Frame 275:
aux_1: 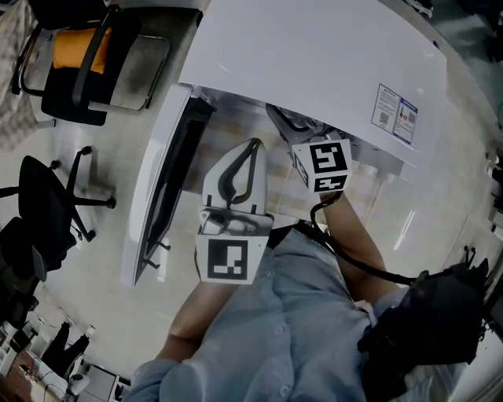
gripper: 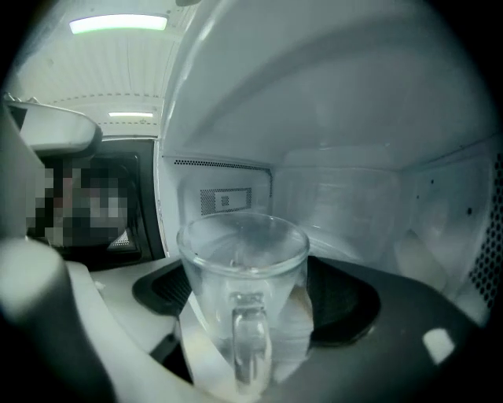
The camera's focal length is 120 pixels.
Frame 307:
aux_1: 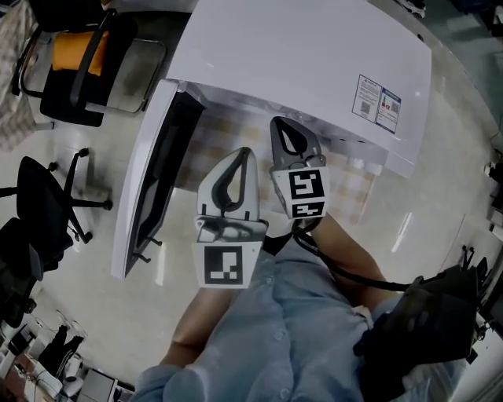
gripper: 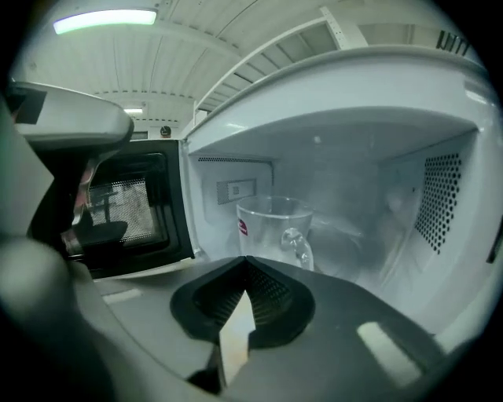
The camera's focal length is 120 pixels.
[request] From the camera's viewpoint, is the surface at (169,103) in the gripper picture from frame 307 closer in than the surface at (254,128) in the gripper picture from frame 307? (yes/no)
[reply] No
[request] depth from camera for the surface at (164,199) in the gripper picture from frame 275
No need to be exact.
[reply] The depth of the surface at (164,199) in the gripper picture from frame 275 is 6 in.
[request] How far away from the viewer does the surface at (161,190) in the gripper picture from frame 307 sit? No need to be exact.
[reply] From the lens, the surface at (161,190) in the gripper picture from frame 307 is about 7 in away.
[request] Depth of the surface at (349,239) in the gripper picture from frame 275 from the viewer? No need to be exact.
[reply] The surface at (349,239) in the gripper picture from frame 275 has a depth from the camera of 7 in.
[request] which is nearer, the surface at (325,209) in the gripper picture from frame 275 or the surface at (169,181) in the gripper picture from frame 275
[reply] Of the surface at (325,209) in the gripper picture from frame 275 and the surface at (169,181) in the gripper picture from frame 275, the camera is closer to the surface at (169,181) in the gripper picture from frame 275.
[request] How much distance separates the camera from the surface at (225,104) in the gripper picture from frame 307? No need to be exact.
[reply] The surface at (225,104) in the gripper picture from frame 307 sits 3 in from the camera.
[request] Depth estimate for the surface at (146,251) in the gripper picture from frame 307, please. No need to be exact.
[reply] The camera sees the surface at (146,251) in the gripper picture from frame 307 at a depth of 7 in.
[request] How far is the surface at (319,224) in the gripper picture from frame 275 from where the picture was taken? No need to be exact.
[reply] Looking through the camera, the surface at (319,224) in the gripper picture from frame 275 is about 9 in away.
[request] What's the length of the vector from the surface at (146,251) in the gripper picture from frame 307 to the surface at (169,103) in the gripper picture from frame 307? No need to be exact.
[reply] Going straight from the surface at (146,251) in the gripper picture from frame 307 to the surface at (169,103) in the gripper picture from frame 307 covers 152 in.
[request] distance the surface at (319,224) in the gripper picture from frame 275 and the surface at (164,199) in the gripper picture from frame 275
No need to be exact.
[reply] As the crow flies, the surface at (319,224) in the gripper picture from frame 275 to the surface at (164,199) in the gripper picture from frame 275 is 12 in.
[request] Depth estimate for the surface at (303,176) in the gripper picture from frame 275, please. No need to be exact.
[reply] The surface at (303,176) in the gripper picture from frame 275 appears at a camera distance of 10 in.
